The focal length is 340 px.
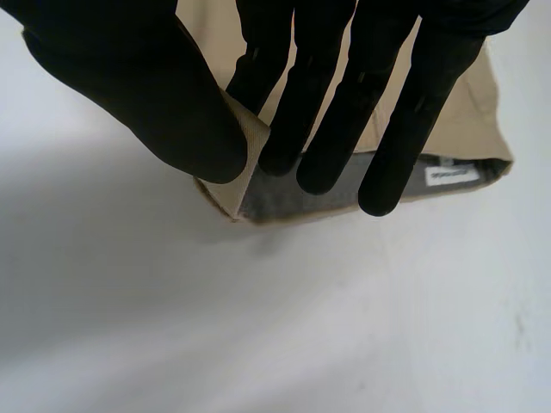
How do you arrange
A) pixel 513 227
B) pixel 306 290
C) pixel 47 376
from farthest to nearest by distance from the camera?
pixel 513 227 → pixel 306 290 → pixel 47 376

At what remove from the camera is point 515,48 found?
40.0 cm

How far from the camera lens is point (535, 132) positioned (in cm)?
39.3

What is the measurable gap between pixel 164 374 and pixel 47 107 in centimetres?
15.3

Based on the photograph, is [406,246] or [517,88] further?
[517,88]

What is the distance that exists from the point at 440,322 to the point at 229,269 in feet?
0.597

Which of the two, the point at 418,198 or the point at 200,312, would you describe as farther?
the point at 418,198

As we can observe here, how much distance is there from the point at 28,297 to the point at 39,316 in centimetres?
1.0

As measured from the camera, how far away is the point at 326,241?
9.18 inches

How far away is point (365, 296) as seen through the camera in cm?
24.0

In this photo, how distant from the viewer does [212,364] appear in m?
0.190

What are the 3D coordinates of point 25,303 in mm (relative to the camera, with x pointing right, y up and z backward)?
(-117, -47, -160)

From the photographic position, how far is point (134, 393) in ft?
0.568

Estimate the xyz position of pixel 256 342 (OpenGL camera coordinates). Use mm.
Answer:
(-9, -83, -202)

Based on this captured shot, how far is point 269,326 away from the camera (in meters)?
0.207

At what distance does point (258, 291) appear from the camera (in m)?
0.207

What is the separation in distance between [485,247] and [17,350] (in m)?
0.349

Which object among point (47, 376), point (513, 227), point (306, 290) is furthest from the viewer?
point (513, 227)

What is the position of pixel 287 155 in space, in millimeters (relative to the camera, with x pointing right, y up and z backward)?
(6, 19, -133)

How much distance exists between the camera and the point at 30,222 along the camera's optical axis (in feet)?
0.541

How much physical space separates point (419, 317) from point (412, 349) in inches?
0.97

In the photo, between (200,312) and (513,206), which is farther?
(513,206)

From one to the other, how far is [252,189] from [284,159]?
75mm
